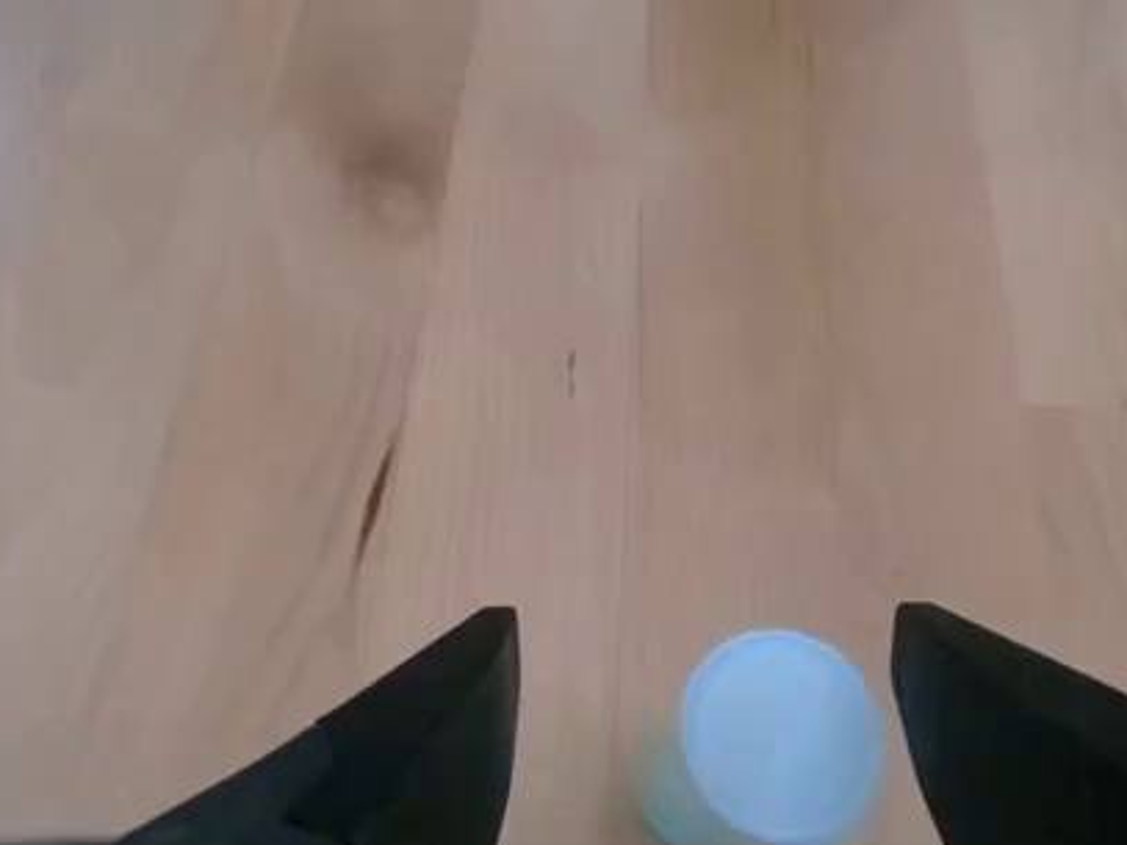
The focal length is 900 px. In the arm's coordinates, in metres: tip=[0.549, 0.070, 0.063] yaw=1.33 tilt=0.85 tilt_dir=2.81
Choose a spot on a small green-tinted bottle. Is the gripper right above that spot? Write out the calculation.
Small green-tinted bottle: pixel (779, 746)
Where the gripper would land: (716, 667)
Gap right in the picture ≈ 0.009 m
Gap up in the picture ≈ -0.010 m
Picture right, in the arm's axes = (cos(yaw), sin(yaw)) = (cos(1.33), sin(1.33)) = (0.238, 0.971)
Picture up, in the arm's axes = (-sin(yaw), cos(yaw)) = (-0.971, 0.238)
Move = gap right × picture right + gap up × picture up = 0.009 × (0.238, 0.971) + (-0.010) × (-0.971, 0.238) = (0.012, 0.006) m
Goal = tip + move = (0.549, 0.070) + (0.012, 0.006) = (0.561, 0.076) m
Distance to move = √(0.012² + 0.006²) = 0.013 m
Lined up (within 0.02 m)? 0.013 < 0.02, so yes
